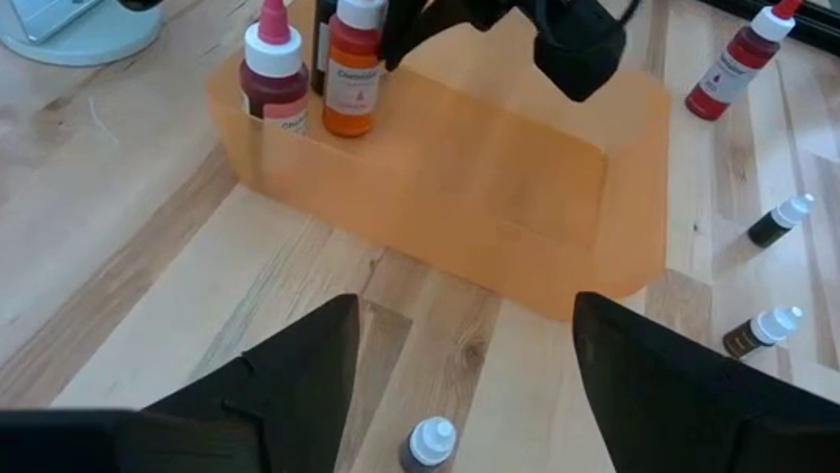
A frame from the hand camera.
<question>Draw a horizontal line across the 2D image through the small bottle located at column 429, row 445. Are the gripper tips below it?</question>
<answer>No.</answer>
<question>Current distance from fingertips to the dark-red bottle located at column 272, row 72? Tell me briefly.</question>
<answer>18.8 cm.</answer>
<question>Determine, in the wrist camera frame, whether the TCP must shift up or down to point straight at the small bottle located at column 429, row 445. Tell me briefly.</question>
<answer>Down, toward the small bottle located at column 429, row 445.</answer>
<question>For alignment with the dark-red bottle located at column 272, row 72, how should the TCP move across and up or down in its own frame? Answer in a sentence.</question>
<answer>The gripper should go 8.5 cm to the left and 4.4 cm up.</answer>
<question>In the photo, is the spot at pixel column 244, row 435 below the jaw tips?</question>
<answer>Yes.</answer>
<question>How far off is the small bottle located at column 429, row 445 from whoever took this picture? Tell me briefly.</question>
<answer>Roughly 20.8 cm.</answer>
